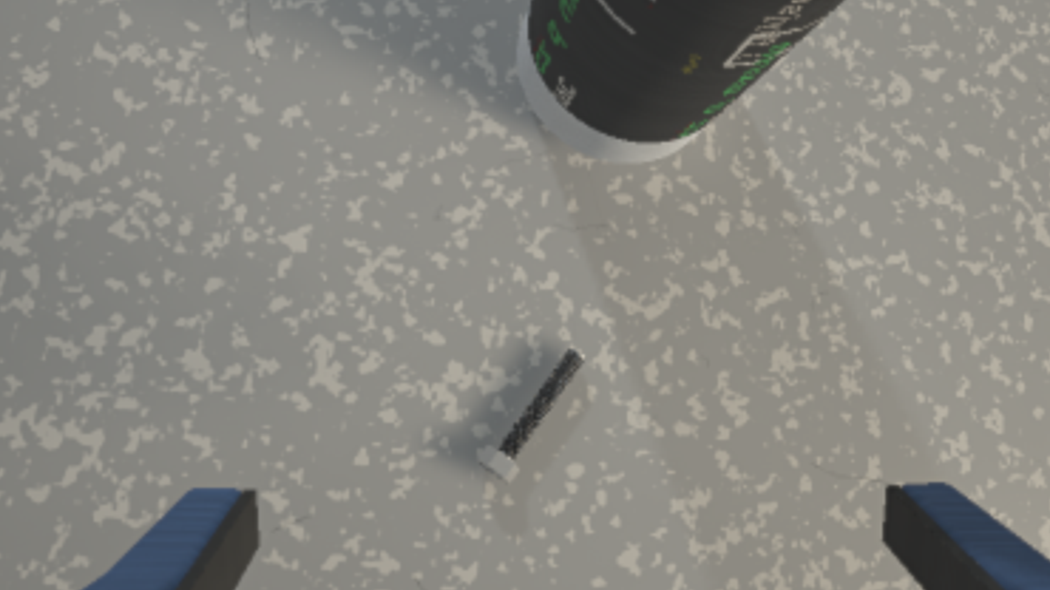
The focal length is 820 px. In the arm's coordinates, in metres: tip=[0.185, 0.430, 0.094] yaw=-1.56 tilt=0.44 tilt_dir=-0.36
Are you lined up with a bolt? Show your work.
Bolt: pixel (529, 418)
Spot straight below the gripper: (511, 492)
Offset right in the image ≈ 0.003 m
Offset up in the image ≈ 0.016 m
Image right, in the arm's axes = (cos(yaw), sin(yaw)) = (cos(-1.56), sin(-1.56)) = (0.011, -1.000)
Image up, in the arm's axes = (-sin(yaw), cos(yaw)) = (1.000, 0.011)
Move = offset right × image right + offset up × image up = 0.003 × (0.011, -1.000) + 0.016 × (1.000, 0.011) = (0.016, -0.003) m
Goal = tip + move = (0.185, 0.430) + (0.016, -0.003) = (0.201, 0.427) m
Length of the move = √(0.016² + (-0.003)²) = 0.016 m
Lined up (within 0.02 m)? 0.016 < 0.02, so yes
